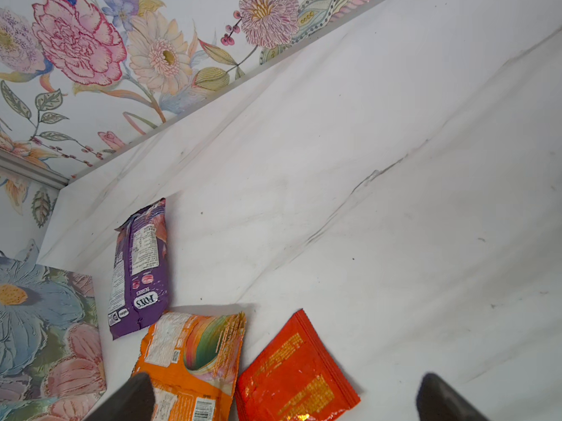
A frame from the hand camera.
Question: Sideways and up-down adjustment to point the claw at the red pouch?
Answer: Just 0.9 centimeters right and 13.0 centimeters down.

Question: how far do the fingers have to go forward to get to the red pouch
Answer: Roughly 9.0 centimeters ahead of the tips.

